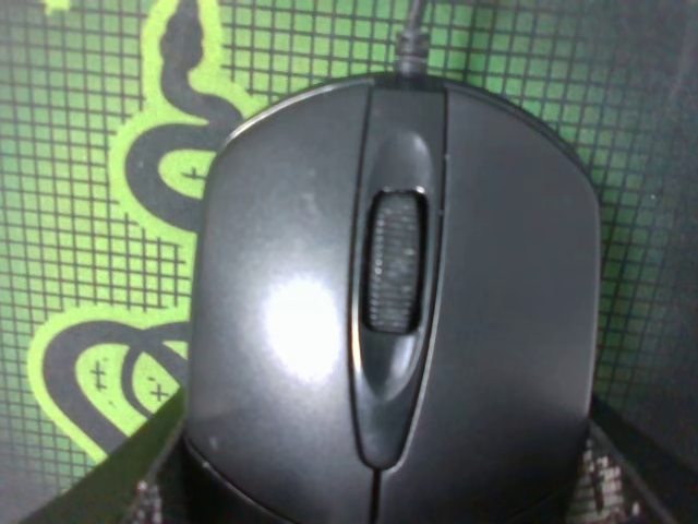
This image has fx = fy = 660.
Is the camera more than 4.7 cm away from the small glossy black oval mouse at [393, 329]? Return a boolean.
true
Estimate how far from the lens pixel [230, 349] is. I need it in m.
0.089 m
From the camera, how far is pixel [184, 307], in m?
0.145 m
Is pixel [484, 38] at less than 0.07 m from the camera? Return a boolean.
false
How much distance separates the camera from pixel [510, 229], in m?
0.089 m
